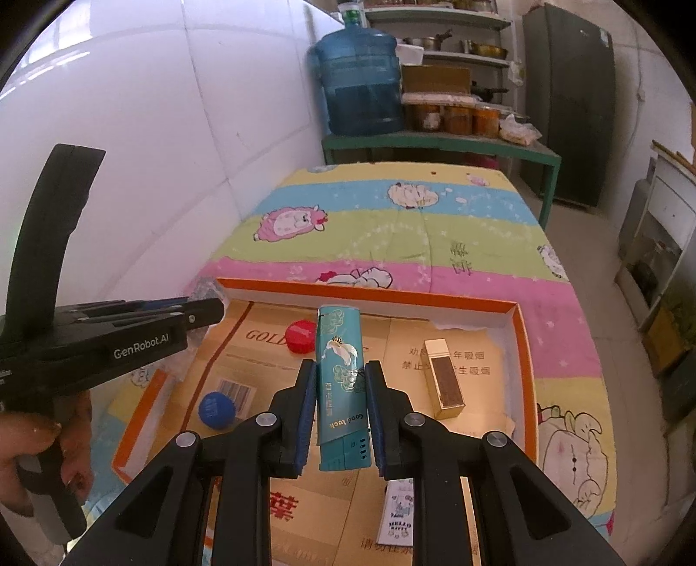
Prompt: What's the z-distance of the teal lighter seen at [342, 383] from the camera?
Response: 0.112 meters.

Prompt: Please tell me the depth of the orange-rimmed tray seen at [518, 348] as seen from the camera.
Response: 0.178 meters.

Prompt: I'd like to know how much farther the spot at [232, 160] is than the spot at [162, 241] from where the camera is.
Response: 0.113 meters.

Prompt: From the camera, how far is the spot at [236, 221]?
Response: 0.446 meters.

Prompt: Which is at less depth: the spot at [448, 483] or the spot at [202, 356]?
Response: The spot at [448, 483].

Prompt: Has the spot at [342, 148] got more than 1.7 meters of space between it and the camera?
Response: No.

